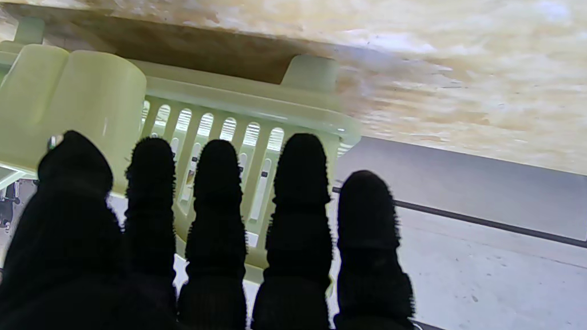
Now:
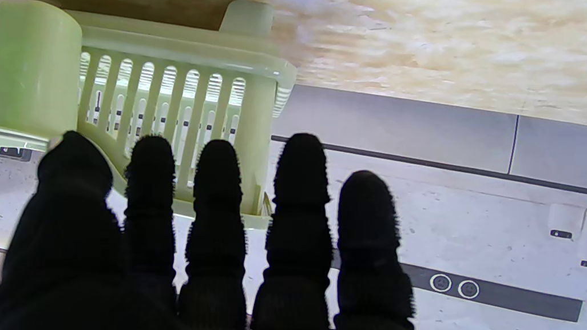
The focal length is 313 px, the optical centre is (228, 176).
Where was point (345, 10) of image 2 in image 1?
[419, 68]
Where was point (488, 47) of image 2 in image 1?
[579, 111]
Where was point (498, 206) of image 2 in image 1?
[575, 278]
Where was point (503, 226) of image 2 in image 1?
[583, 302]
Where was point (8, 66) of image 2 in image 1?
[75, 115]
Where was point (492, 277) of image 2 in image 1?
out of view
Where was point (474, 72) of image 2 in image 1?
[554, 133]
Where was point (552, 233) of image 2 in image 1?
out of view
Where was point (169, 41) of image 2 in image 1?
[231, 94]
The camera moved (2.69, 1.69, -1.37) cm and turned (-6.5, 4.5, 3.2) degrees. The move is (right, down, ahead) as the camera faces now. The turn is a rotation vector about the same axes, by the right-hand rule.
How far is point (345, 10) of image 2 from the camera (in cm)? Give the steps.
In image 1: (419, 68)
Lens distortion: small
Without the rotation = (419, 68) rotated by (6.5, -4.5, -3.2) degrees = (388, 22)
Shift in x = 388 - 345 = 43 px
Pixels from centre = 388 - 228 = 160 px
Depth = (focal length * move right - pixels from centre * move ahead) / shift = (313 * 2.69 - 160 * (-1.37)) / 43 = (841.97 - (-219.2)) / 43 = 1061.17 / 43 = 24.7 cm
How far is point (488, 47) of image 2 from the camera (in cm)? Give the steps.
In image 1: (579, 111)
Lens distortion: too large to triangulate
Depth: about 26.4 cm
